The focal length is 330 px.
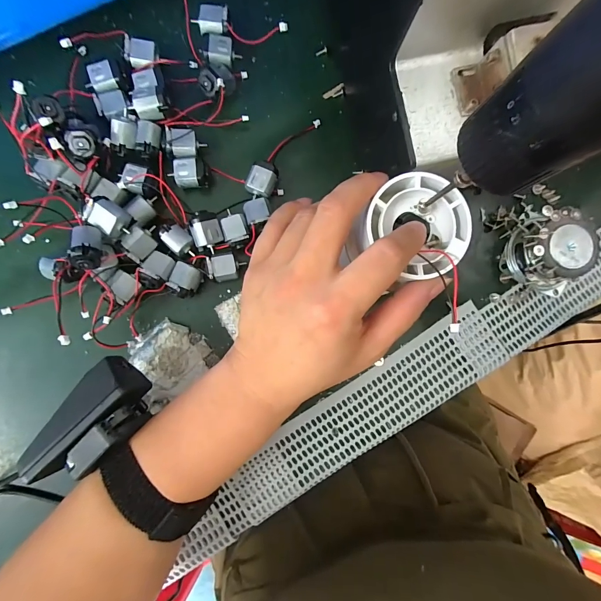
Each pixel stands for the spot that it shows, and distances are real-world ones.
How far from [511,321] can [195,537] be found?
28.5 centimetres

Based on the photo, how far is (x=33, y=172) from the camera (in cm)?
21.0

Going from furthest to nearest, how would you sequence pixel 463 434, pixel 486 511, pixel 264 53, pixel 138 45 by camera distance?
pixel 463 434, pixel 486 511, pixel 264 53, pixel 138 45

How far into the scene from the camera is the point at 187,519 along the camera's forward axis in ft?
0.592

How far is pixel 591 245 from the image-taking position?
0.227m

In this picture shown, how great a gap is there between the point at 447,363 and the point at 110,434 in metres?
0.228

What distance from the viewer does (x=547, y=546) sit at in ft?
0.914

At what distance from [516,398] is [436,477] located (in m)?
0.641

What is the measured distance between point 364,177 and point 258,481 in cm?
21.7

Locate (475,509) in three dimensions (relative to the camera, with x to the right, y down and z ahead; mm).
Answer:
(145, 172, 268)

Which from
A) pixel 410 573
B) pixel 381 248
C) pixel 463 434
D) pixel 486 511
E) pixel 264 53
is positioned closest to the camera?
pixel 381 248

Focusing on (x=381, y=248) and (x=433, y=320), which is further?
(x=433, y=320)

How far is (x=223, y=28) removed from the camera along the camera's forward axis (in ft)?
0.740

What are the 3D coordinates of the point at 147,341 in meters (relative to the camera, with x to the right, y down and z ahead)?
(-0.109, 0.029, 0.231)

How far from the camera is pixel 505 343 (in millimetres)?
250

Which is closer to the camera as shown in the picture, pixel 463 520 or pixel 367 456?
pixel 463 520

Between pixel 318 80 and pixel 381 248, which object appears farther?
pixel 318 80

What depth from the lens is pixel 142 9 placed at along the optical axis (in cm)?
23.4

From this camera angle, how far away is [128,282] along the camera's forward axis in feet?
0.724

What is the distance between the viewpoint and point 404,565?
0.177m

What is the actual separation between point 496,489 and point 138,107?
41.5 centimetres

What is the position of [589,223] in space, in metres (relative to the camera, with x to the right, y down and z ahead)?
(0.204, -0.055, 0.230)

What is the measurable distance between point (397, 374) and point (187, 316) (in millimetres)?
163
